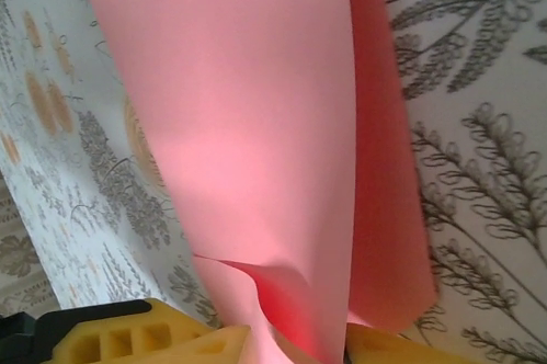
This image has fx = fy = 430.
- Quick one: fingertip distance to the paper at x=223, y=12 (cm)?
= 7.1
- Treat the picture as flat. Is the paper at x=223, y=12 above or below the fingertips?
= above
